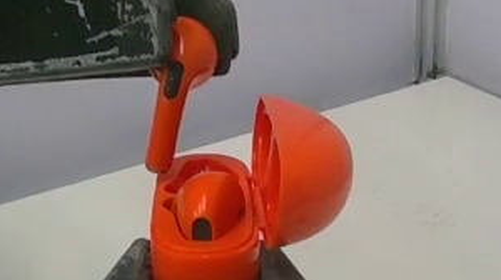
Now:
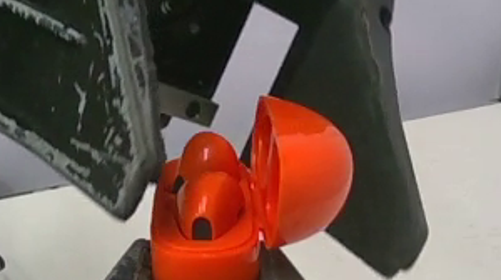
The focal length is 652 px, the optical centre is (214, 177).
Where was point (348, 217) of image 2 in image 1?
moved
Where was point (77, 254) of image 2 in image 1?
[4, 276]
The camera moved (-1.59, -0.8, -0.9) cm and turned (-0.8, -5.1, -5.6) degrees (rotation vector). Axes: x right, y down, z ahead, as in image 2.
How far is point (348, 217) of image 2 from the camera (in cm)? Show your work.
Match in image 1: it moved, so can't triangulate
Depth by eye ≈ 17.8 cm
